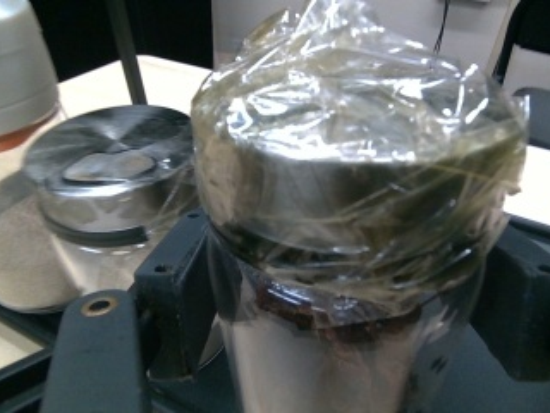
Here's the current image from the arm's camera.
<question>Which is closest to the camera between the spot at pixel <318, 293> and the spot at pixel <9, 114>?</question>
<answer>The spot at pixel <318, 293>.</answer>
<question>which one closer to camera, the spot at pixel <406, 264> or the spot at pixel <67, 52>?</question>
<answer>The spot at pixel <406, 264>.</answer>
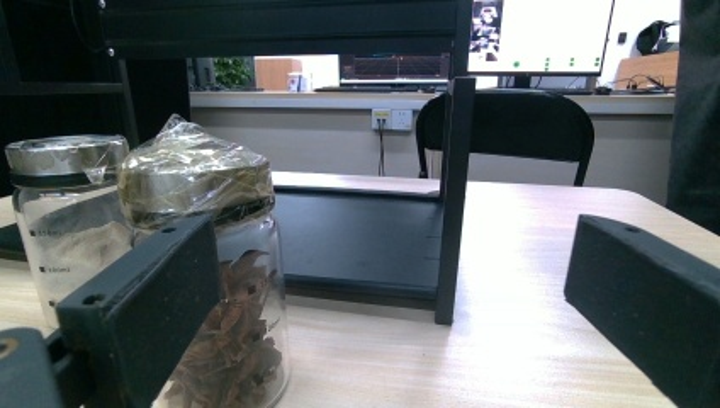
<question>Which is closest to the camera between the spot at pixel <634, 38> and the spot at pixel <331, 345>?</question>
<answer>The spot at pixel <331, 345>.</answer>
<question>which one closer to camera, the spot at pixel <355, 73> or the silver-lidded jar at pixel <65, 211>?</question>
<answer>The silver-lidded jar at pixel <65, 211>.</answer>
